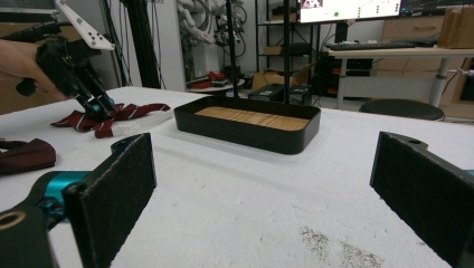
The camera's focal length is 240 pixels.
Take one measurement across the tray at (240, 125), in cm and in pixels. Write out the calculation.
Actual size ≈ 19.7 cm
Opposite edges: (175, 116), (317, 132)
Size in the image = √((317 - 175)² + (132 - 116)²) = 143 px
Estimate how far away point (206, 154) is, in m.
0.289
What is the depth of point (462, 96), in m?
1.928
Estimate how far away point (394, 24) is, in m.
1.976
